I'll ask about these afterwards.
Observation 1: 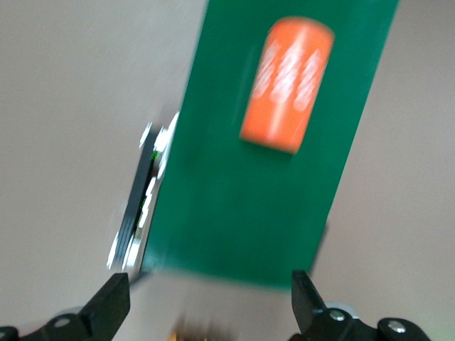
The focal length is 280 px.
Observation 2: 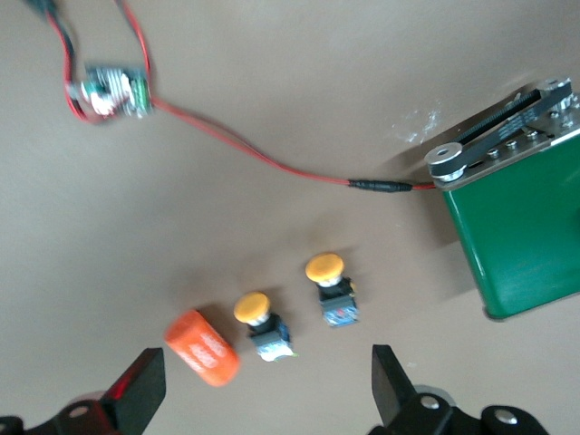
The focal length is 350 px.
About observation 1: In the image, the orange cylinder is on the right.
